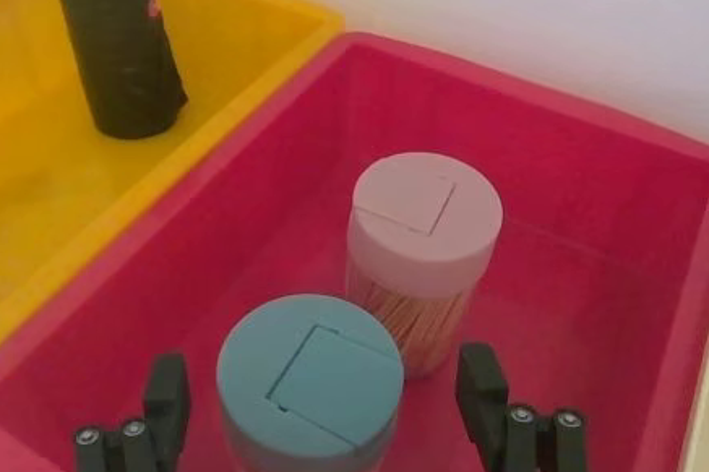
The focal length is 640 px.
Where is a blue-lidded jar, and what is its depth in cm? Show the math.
Position in the image: (310, 367)
Endpoints: (222, 402), (402, 392)
Size in the image = sqrt((402 - 222)^2 + (402 - 392)^2) = 180 px
Real size: about 4.6 cm
Depth = focal length * real size / size in the image = 640 * 4.6 / 180 = 16.4 cm
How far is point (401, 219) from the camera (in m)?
0.205
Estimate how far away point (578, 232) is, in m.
0.292
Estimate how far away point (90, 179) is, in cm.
33.2
